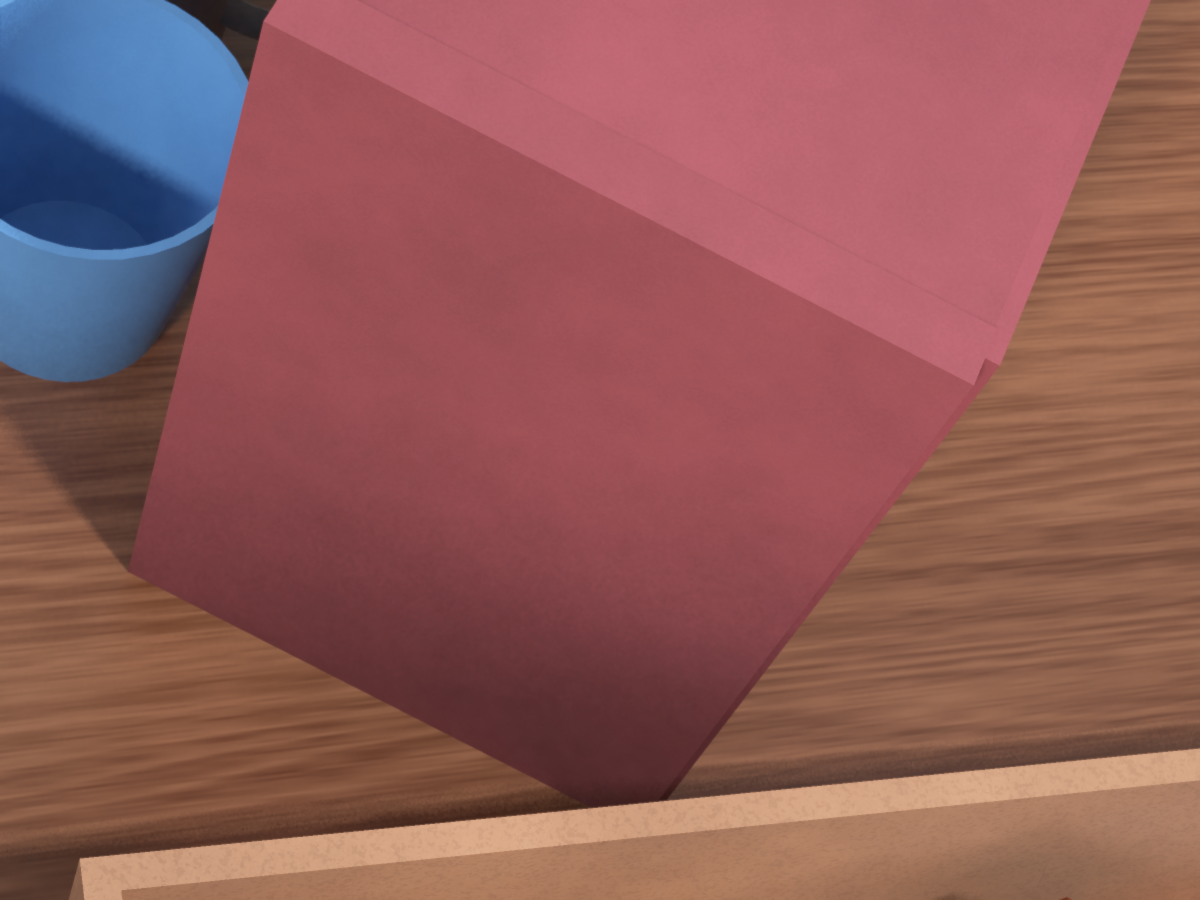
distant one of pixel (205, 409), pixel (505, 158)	pixel (205, 409)
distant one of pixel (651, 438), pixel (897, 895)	pixel (897, 895)
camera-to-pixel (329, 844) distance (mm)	664
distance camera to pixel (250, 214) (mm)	640
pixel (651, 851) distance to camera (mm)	697
